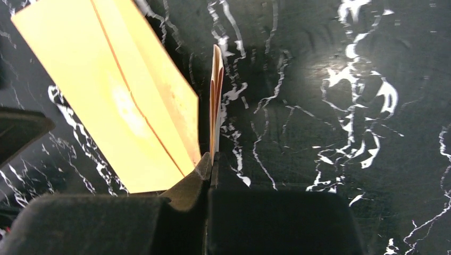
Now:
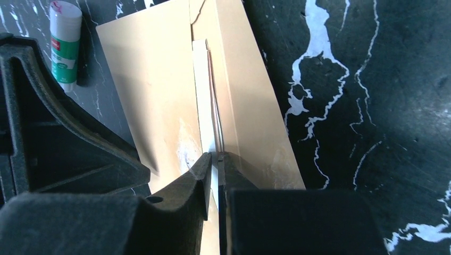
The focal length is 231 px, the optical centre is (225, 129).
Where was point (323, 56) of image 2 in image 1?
[148, 14]
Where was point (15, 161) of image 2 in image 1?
out of view
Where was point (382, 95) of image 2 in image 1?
[181, 28]
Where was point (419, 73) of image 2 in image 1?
[189, 11]
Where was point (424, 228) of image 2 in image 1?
[229, 93]
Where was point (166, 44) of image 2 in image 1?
[59, 31]
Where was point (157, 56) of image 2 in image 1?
[55, 42]
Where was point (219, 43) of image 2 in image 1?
[93, 22]
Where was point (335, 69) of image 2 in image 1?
[156, 20]
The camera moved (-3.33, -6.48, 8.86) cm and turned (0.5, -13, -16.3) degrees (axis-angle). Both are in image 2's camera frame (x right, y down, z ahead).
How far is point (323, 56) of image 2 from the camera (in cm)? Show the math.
Same point in image 1: (148, 14)
Lens distortion: small
Without the rotation = (148, 14) rotated by (-0.5, 13, 16.3) degrees = (236, 11)
Shift in x = 236 - 323 = -87 px
Pixels from centre = 236 - 225 = 11 px
Depth = (focal length * move right - pixels from centre * move ahead) / shift = (231 * (-3.33) - 11 * 8.86) / (-87) = (-769.23 - 97.46) / (-87) = -866.69 / (-87) = 10.0 cm
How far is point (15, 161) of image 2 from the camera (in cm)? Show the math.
Same point in image 1: out of view, so can't triangulate
Depth by eye: about 11.9 cm
